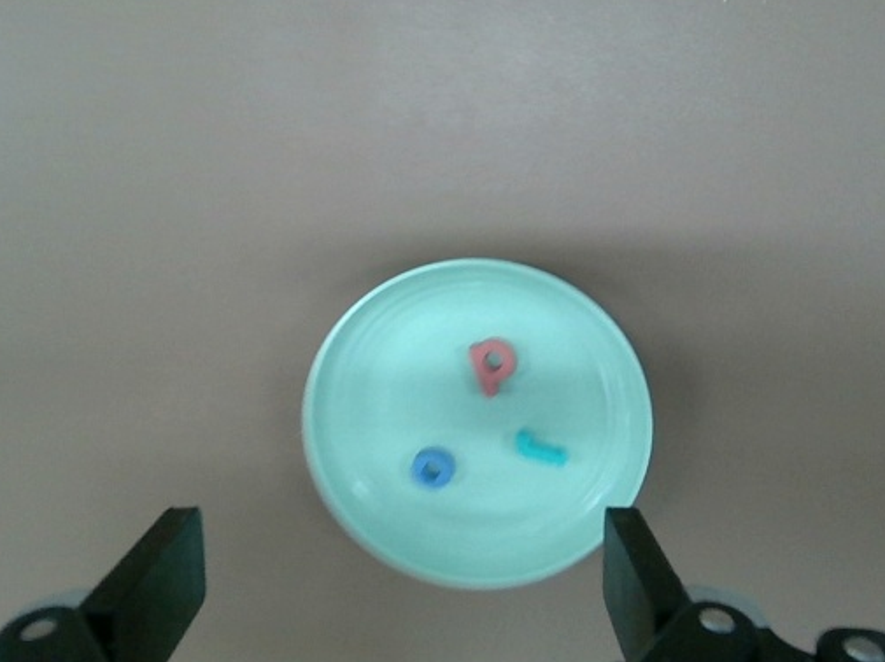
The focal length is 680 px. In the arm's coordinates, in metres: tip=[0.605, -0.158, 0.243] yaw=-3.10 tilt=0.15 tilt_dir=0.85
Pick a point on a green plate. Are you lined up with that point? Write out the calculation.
Green plate: pixel (468, 489)
Spot straight below the gripper: (472, 294)
Error right in the image ≈ -0.004 m
Error up in the image ≈ -0.123 m
Image right, in the arm's axes = (cos(yaw), sin(yaw)) = (cos(-3.10), sin(-3.10)) = (-0.999, -0.042)
Image up, in the arm's axes = (-sin(yaw), cos(yaw)) = (0.042, -0.999)
Move = error right · image right + error up · image up = -0.004 · (-0.999, -0.042) + (-0.123) · (0.042, -0.999) = (-0.001, 0.123) m
New position = tip + move = (0.605, -0.158) + (-0.001, 0.123) = (0.604, -0.035) m
Distance to move = √((-0.001)² + 0.123²) = 0.123 m
Lined up (within 0.02 m)? 0.123 ≥ 0.02, so no
